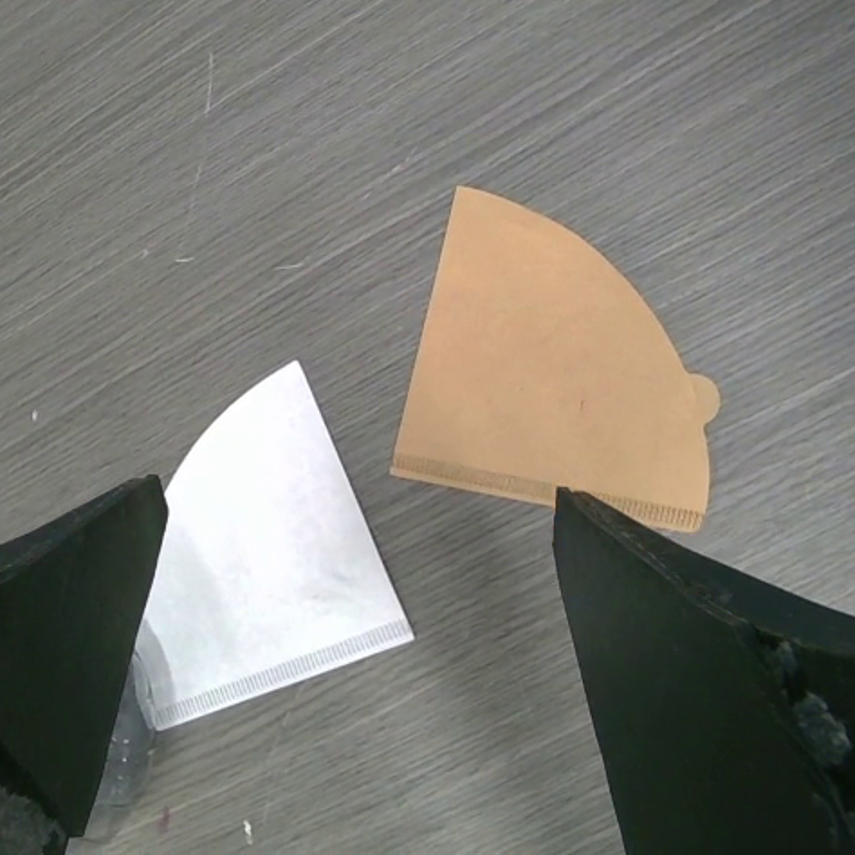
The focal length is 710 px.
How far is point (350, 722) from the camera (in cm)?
26.7
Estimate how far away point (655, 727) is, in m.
0.098
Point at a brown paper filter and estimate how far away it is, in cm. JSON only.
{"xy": [551, 381], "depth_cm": 26.7}
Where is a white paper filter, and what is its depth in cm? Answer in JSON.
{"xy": [275, 594], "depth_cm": 27.8}
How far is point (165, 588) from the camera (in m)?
0.288
